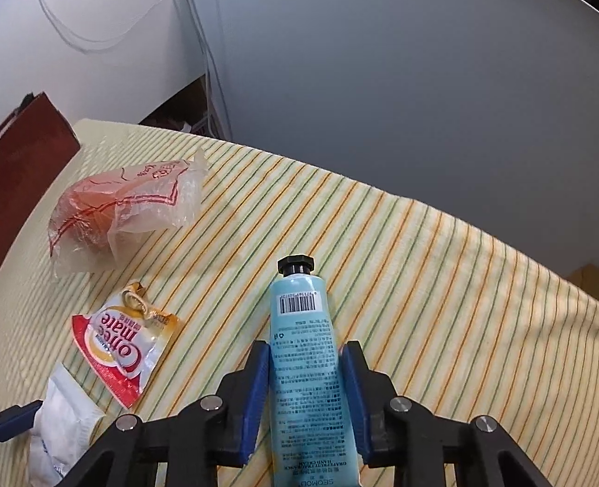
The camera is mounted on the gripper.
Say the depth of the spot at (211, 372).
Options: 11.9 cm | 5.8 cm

11.9 cm

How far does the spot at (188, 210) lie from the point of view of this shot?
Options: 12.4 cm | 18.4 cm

12.4 cm

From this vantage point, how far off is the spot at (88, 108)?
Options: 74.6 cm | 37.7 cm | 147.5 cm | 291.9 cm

37.7 cm

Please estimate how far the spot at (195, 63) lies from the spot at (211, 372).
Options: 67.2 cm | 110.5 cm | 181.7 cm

67.2 cm

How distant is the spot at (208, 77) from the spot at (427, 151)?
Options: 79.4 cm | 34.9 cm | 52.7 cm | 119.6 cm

52.7 cm

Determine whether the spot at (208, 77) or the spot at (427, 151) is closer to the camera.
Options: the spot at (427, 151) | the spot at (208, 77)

the spot at (427, 151)

